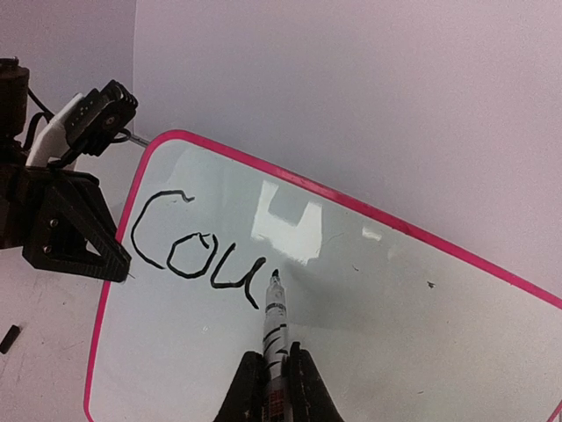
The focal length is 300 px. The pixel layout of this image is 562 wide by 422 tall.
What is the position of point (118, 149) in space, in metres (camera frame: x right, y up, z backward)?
(-0.371, 0.148, -0.645)

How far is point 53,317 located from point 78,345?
2.29 inches

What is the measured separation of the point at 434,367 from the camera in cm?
13.9

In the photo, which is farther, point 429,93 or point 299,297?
point 429,93

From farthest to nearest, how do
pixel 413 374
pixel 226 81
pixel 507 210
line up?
pixel 226 81
pixel 507 210
pixel 413 374

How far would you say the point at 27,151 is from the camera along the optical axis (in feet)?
0.601

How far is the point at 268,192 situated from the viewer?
0.523ft

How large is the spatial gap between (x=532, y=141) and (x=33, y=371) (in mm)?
721

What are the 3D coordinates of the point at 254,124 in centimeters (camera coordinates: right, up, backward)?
(-3.8, 16.8, -56.3)

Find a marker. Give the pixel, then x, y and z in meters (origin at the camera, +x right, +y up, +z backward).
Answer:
[274, 321], at (0.000, -0.040, -0.106)

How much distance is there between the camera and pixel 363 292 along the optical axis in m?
0.149

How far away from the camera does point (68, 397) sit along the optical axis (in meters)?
0.235

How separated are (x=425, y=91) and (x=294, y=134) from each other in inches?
9.46

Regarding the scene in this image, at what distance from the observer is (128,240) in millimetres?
179

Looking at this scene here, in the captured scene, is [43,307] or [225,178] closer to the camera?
[225,178]

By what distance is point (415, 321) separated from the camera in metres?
0.143

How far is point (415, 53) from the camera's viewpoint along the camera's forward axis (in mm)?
360

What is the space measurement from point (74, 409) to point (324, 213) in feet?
1.078
